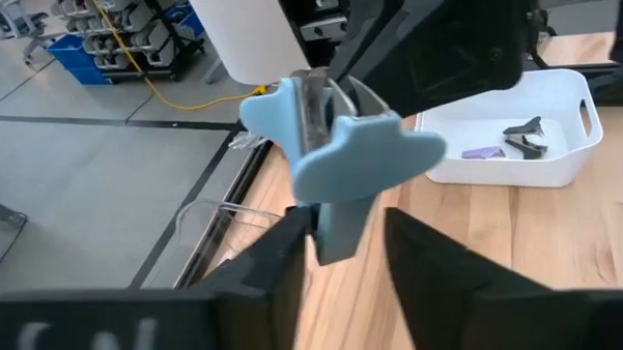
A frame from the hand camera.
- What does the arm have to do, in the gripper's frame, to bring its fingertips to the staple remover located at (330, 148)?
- Approximately 0.7cm to the left, 3.3cm up and 2.4cm back.
